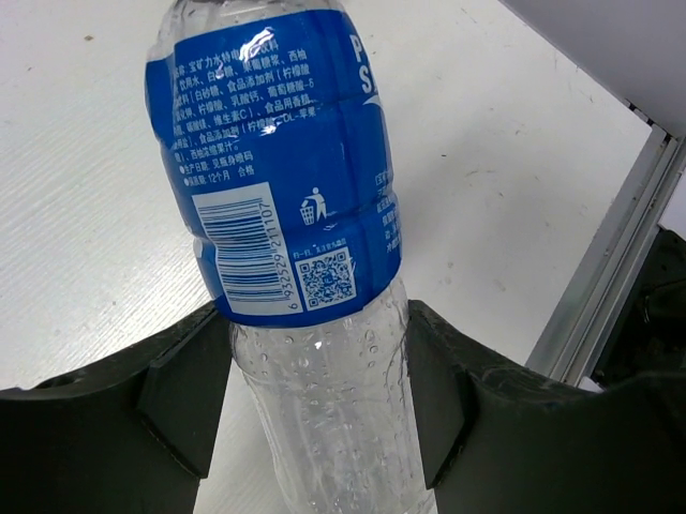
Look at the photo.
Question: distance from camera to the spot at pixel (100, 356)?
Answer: I'd say 29.5 cm.

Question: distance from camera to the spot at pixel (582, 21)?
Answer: I'd say 51.5 cm.

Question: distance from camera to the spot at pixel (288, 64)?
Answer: I'd say 8.4 cm.

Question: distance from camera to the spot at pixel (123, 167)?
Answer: I'd say 33.8 cm.

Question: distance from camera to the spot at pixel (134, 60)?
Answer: I'd say 36.8 cm.

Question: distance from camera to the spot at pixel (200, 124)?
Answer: I'd say 8.7 cm.

